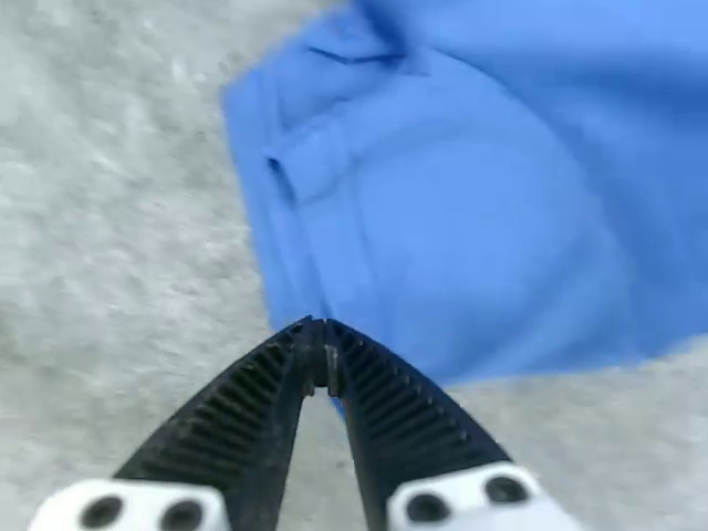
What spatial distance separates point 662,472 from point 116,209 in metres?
0.236

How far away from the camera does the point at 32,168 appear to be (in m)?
0.140

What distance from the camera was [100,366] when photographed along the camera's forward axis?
0.558 feet

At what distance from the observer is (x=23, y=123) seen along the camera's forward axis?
13.5 cm

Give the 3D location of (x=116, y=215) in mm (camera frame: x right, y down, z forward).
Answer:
(-67, -13, 147)

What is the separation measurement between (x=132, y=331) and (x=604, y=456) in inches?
7.40

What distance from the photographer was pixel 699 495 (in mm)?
223

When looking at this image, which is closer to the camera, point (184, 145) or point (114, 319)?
point (184, 145)

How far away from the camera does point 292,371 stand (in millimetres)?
113

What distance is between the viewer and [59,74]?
13.0 centimetres

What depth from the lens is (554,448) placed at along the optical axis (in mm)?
201

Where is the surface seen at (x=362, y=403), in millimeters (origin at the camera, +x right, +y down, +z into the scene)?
(3, 29, 101)

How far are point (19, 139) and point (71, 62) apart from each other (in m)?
0.027

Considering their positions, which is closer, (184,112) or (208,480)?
(208,480)

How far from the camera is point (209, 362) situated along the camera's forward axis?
0.564 feet

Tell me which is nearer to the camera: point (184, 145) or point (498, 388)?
point (184, 145)

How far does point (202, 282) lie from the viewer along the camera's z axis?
15.9cm

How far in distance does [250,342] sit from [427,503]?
0.339 feet

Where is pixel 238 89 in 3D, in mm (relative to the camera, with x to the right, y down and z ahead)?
(-29, -45, 134)

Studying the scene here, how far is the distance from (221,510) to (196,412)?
0.025m

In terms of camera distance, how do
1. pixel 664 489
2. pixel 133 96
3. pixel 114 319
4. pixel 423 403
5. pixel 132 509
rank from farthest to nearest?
pixel 664 489 → pixel 114 319 → pixel 133 96 → pixel 423 403 → pixel 132 509

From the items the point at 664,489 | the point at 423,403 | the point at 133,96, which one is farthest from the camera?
the point at 664,489

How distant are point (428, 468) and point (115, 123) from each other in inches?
4.59
